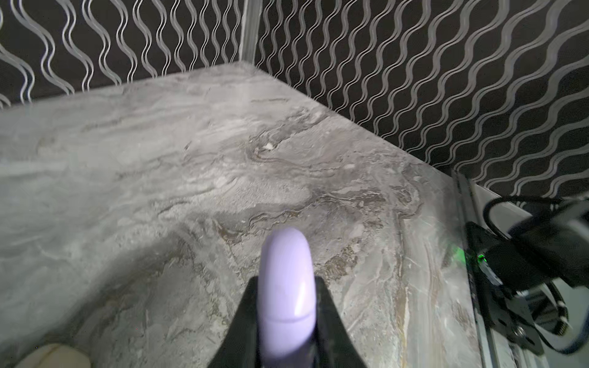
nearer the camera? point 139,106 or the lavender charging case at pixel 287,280 The lavender charging case at pixel 287,280.
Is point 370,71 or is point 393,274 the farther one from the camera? Point 370,71.
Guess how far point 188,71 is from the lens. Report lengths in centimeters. Around 53.0 cm.
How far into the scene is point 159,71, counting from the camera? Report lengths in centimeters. Around 51.1 cm.
